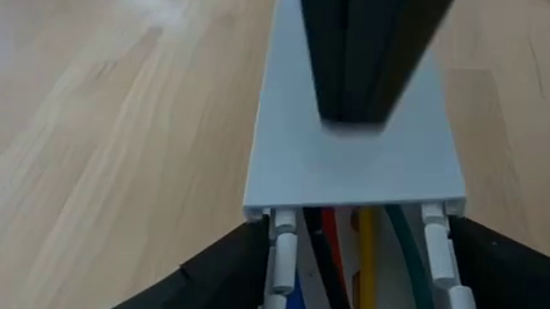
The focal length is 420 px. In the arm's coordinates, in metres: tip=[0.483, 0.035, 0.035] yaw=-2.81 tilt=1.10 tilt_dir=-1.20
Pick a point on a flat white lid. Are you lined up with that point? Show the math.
Flat white lid: at (353, 164)
Where the gripper would land, going straight down: (363, 233)
Offset right in the image ≈ -0.002 m
Offset up in the image ≈ 0.006 m
Image right, in the arm's axes = (cos(yaw), sin(yaw)) = (cos(-2.81), sin(-2.81)) = (-0.946, -0.326)
Image up, in the arm's axes = (-sin(yaw), cos(yaw)) = (0.326, -0.946)
Move = offset right * image right + offset up * image up = -0.002 * (-0.946, -0.326) + 0.006 * (0.326, -0.946) = (0.004, -0.005) m
Target = tip + move = (0.483, 0.035) + (0.004, -0.005) = (0.487, 0.030) m
Distance to move = sqrt(0.004^2 + (-0.005)^2) = 0.006 m
Lined up (within 0.02 m)? 0.006 < 0.02, so yes
